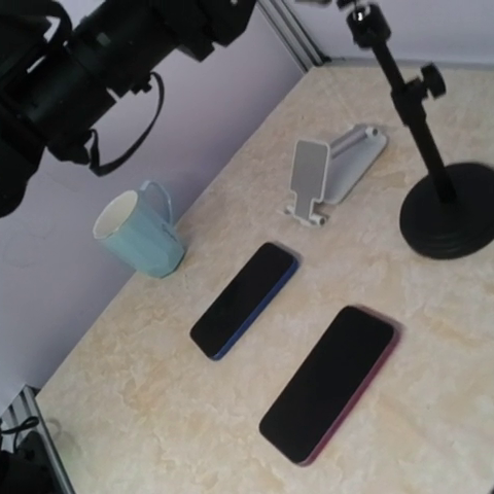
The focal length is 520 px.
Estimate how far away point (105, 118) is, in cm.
74.9
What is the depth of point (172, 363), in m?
0.606
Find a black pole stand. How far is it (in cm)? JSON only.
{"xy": [457, 210], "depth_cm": 47.7}
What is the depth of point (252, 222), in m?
0.689
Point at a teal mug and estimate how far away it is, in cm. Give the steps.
Location: (140, 235)
Opposite edges: (113, 199), (181, 259)
Size in pixels = sqrt((181 - 113)^2 + (259 - 199)^2) = 91 px
Physical size ≈ 12.6 cm
Distance from the camera = focal length * physical size / size in pixels = 520 * 12.6 / 91 = 72.0 cm
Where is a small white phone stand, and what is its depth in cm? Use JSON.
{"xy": [330, 174], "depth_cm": 63.4}
